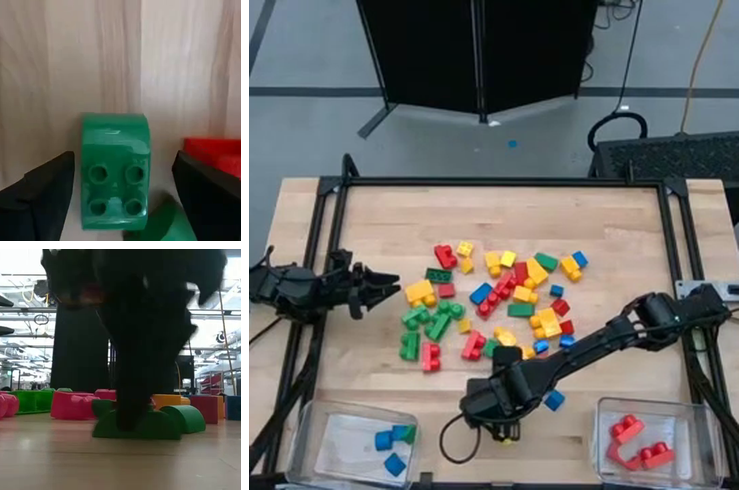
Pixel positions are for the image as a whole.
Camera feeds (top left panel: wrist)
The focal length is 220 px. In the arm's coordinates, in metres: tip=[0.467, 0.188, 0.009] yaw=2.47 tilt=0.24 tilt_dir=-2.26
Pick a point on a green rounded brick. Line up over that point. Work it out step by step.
Green rounded brick: pixel (115, 170)
Where the gripper would land: (126, 158)
Error right in the image: about -0.007 m
Error up in the image: about -0.001 m
Image right, in the arm's axes = (cos(yaw), sin(yaw)) = (cos(2.47), sin(2.47)) = (-0.783, 0.622)
Image up, in the arm's axes = (-sin(yaw), cos(yaw)) = (-0.622, -0.783)
Move = error right * image right + error up * image up = -0.007 * (-0.783, 0.622) + (-0.001) * (-0.622, -0.783) = (0.006, -0.004) m
Target = tip + move = (0.467, 0.188) + (0.006, -0.004) = (0.473, 0.184) m
Distance to move = sqrt(0.006^2 + (-0.004)^2) = 0.007 m
Lined up to begin with (within 0.02 m)? 0.007 < 0.02, so yes
